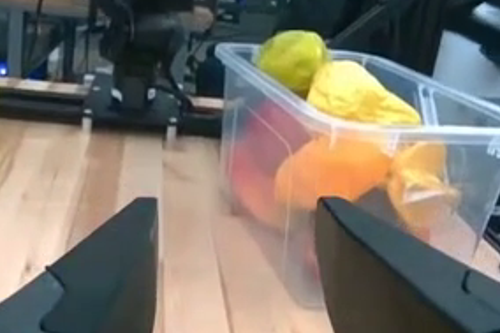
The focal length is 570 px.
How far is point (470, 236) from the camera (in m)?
0.436
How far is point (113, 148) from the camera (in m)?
0.682
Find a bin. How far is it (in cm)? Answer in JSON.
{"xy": [301, 154], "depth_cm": 41.3}
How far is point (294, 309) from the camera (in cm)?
42.1
